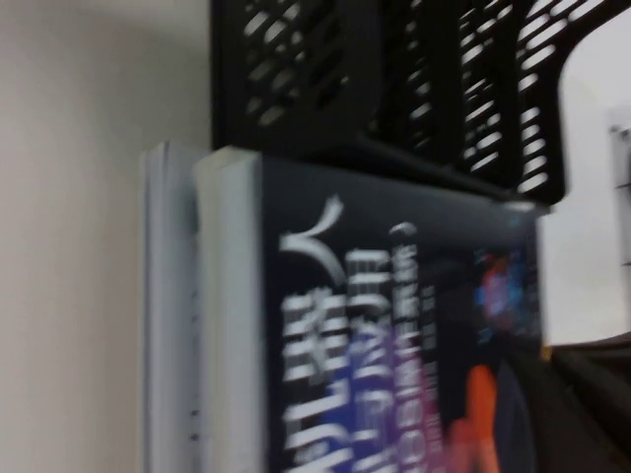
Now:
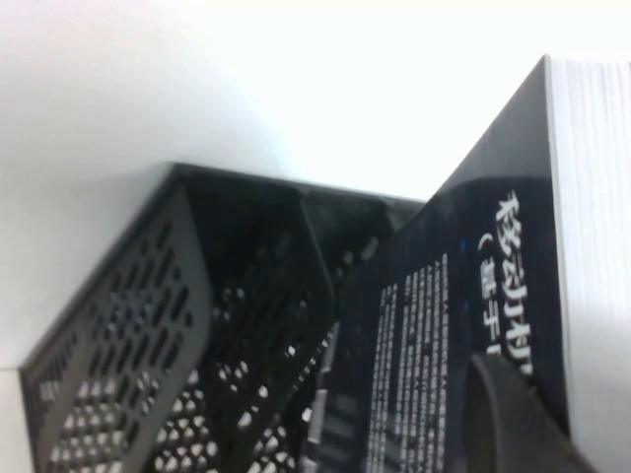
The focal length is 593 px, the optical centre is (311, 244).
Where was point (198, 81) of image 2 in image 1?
out of view
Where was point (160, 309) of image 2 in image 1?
out of view
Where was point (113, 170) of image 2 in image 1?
out of view
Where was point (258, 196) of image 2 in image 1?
out of view
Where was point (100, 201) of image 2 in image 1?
out of view
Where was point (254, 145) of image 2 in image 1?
out of view
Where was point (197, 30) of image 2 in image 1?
out of view
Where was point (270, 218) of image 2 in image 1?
out of view
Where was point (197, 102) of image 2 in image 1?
out of view
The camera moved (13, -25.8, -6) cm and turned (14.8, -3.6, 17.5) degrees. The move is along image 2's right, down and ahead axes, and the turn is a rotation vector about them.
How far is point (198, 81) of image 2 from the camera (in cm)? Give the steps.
Match in image 1: out of view, so can't triangulate
Depth ≈ 27.8 cm
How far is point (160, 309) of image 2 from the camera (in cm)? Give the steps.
Match in image 1: out of view, so can't triangulate
Depth ≈ 32.3 cm
